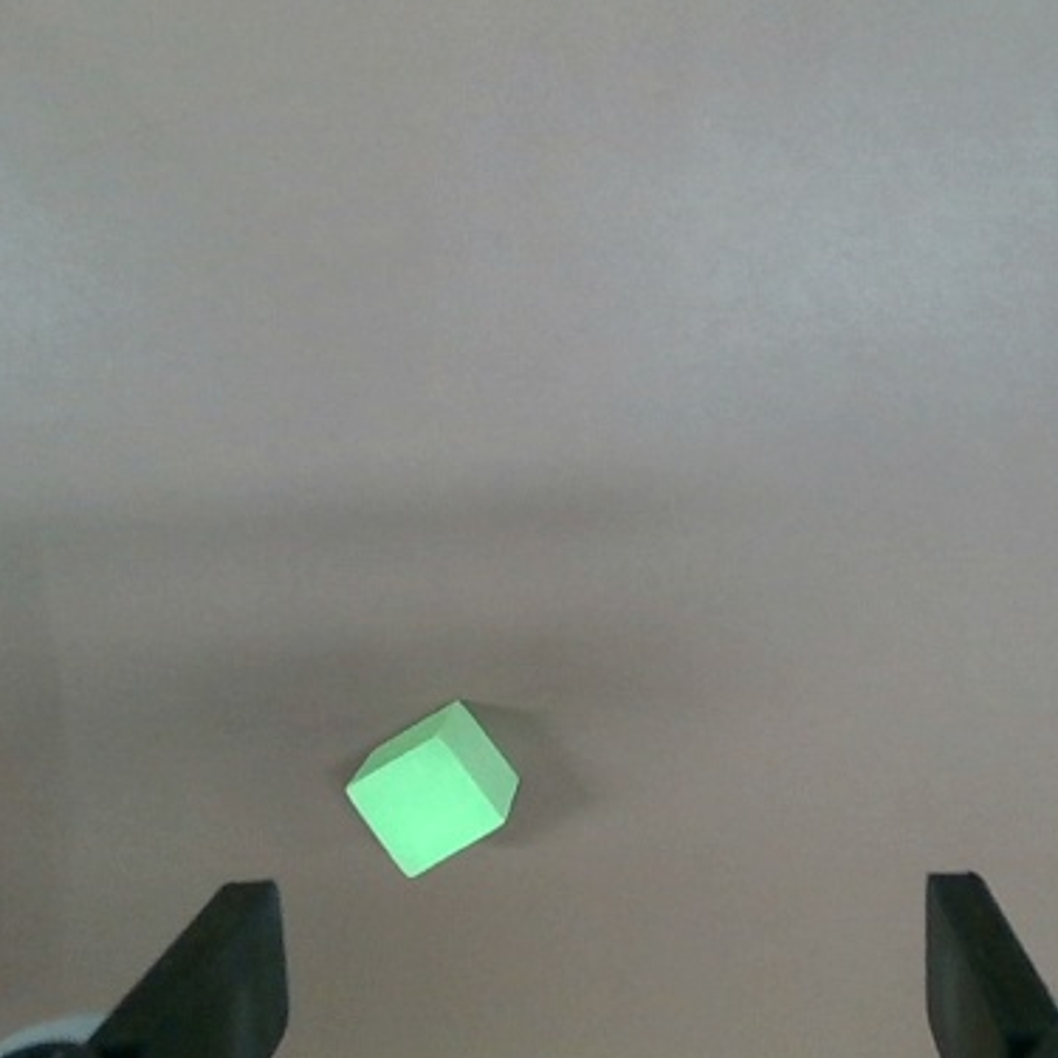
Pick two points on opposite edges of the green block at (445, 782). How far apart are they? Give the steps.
Real size ≈ 7.6 cm
Opposite edges: (372, 835), (494, 748)
Size in pixels = √((494 − 372)² + (835 − 748)²) = 150 px
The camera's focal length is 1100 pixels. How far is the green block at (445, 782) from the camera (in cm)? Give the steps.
Distance = focal length × real size / size in pixels = 1100 × 7.6 / 150 = 55.7 cm
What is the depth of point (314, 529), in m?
0.602
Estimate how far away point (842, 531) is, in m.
0.603
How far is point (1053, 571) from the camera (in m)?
0.606
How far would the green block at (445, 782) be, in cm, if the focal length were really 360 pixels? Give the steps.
Distance = focal length × real size / size in pixels = 360 × 7.6 / 150 = 18.2 cm
